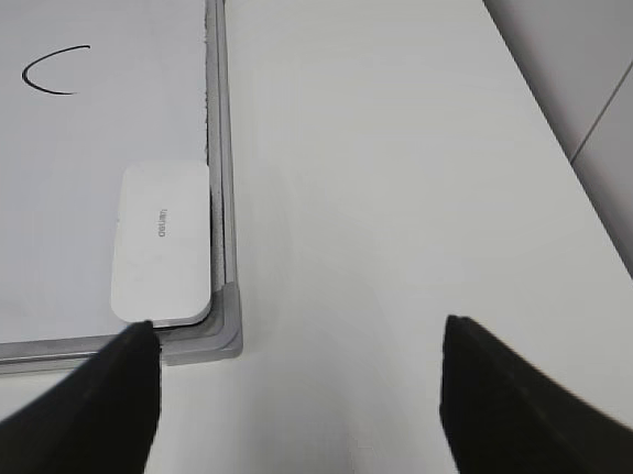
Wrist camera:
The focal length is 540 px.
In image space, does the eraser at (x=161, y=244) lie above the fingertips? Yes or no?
yes
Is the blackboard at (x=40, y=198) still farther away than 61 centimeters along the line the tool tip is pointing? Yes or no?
no
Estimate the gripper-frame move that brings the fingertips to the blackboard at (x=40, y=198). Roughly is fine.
left by 19 centimeters / down by 6 centimeters / forward by 28 centimeters
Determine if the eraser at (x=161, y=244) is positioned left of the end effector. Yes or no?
yes
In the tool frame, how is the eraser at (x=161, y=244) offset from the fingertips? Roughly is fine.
left by 9 centimeters / down by 7 centimeters / forward by 22 centimeters
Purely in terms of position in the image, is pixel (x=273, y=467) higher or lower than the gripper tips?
lower
